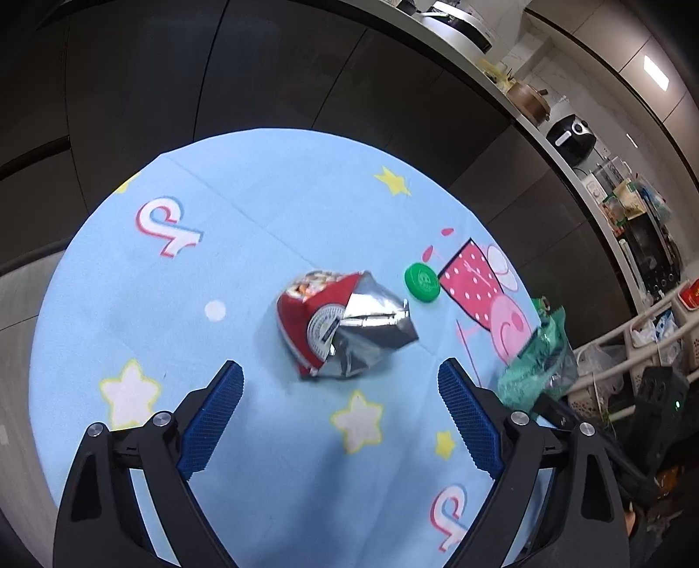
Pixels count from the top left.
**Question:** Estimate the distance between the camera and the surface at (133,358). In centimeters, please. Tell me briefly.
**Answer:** It's roughly 11.2 cm from the lens.

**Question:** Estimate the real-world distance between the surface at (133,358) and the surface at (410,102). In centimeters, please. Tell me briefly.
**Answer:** My estimate is 96.9 cm.

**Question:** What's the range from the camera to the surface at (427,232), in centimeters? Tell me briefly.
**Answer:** It's 28.6 cm away.

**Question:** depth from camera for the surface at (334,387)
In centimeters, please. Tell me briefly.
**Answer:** About 16.1 cm.

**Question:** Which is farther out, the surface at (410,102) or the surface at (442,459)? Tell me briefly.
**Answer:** That would be the surface at (410,102).

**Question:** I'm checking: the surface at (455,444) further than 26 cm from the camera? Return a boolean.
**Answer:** False

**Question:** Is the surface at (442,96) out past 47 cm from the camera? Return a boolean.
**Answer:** True

